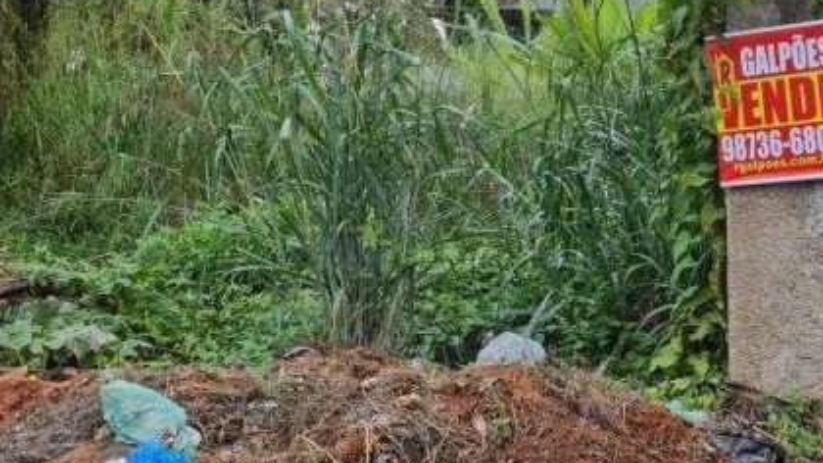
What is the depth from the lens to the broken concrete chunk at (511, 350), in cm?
375.6
